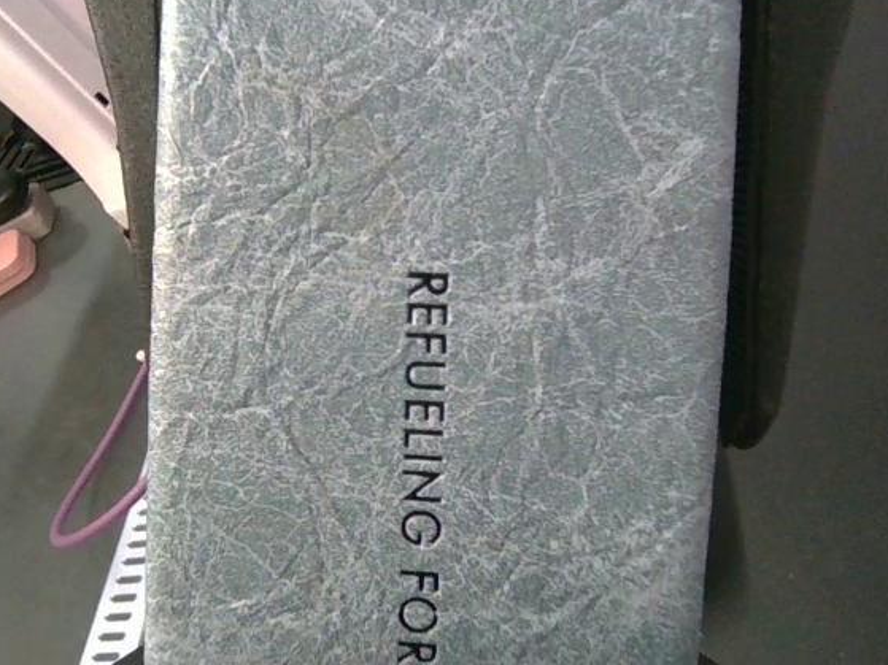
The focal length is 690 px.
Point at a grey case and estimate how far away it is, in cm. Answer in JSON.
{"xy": [447, 69], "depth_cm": 7.4}
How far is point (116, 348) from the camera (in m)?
0.581
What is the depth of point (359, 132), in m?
0.075
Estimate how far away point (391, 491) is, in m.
0.074
